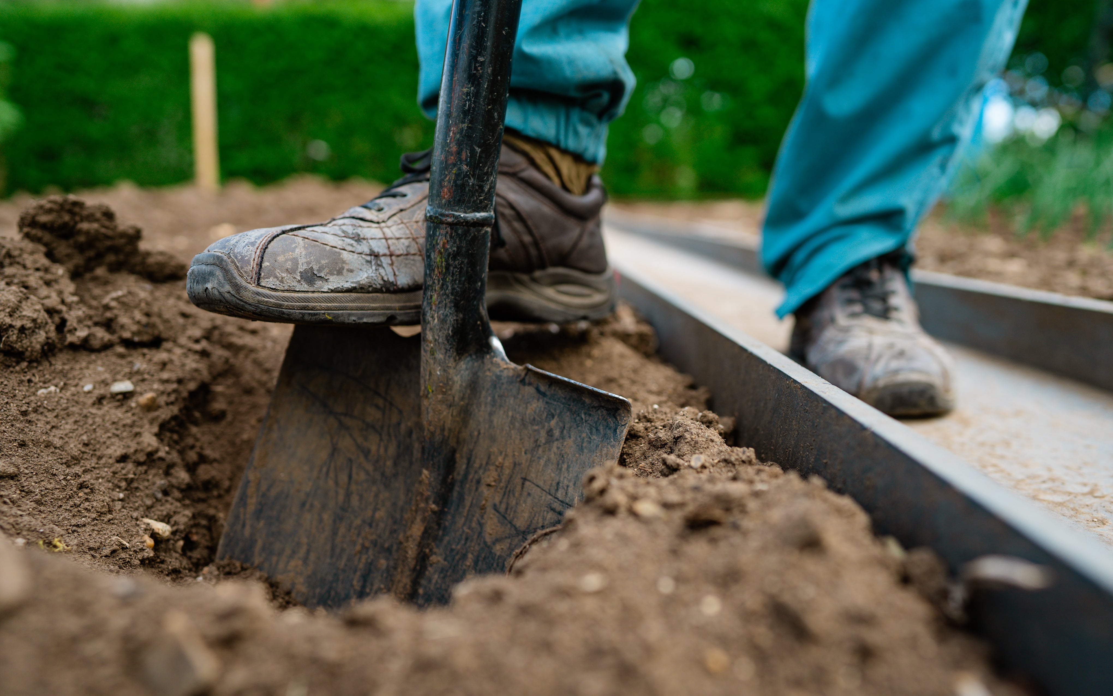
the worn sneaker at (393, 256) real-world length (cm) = 27.7
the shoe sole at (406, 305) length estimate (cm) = 27.5
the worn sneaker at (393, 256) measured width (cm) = 10.9
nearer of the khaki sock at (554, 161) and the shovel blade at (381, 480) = shovel blade
